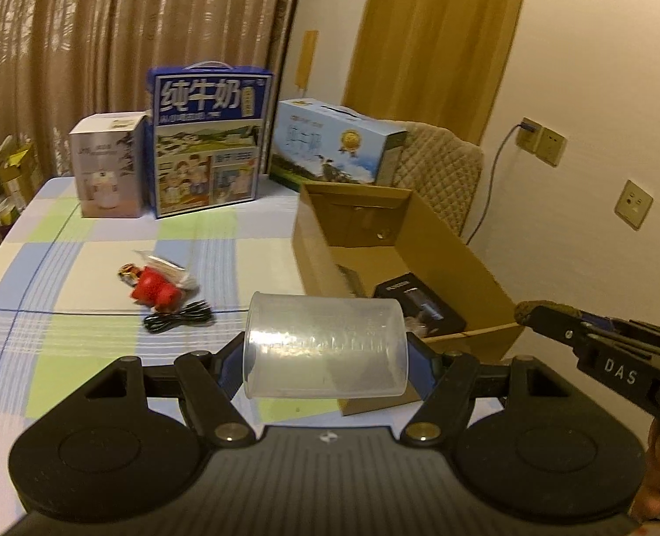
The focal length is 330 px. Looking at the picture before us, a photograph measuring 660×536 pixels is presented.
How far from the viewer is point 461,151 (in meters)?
0.891

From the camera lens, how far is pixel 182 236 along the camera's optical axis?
0.547 m

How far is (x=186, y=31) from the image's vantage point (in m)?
1.097

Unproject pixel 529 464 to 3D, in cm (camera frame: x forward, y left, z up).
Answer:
(4.5, -3.7, -3.7)

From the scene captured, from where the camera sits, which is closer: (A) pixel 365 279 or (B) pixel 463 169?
(A) pixel 365 279

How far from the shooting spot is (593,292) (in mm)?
622

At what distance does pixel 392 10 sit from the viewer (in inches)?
23.97

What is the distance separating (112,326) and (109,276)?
0.106 m

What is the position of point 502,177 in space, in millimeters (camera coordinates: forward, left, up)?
(889, -536, 278)

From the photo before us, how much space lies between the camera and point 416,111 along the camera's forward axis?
0.817 meters

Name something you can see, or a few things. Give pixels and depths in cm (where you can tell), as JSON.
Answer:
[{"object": "open cardboard box", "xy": [446, 240], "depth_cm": 49.1}, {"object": "clear wrapper", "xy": [163, 268]}, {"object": "light-blue carton", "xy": [332, 145], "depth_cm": 65.7}, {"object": "checked tablecloth", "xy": [87, 261], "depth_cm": 43.8}, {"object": "clear plastic cup", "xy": [326, 347]}, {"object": "white humidifier box", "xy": [106, 177], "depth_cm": 48.2}]

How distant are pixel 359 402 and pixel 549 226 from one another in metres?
0.748

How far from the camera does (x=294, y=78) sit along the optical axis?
45.70 inches

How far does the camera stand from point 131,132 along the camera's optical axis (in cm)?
44.9

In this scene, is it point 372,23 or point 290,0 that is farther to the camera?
point 290,0

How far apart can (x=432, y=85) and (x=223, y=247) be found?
2.318 feet

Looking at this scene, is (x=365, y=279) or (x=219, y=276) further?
(x=365, y=279)

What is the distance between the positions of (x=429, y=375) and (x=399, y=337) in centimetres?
3.0
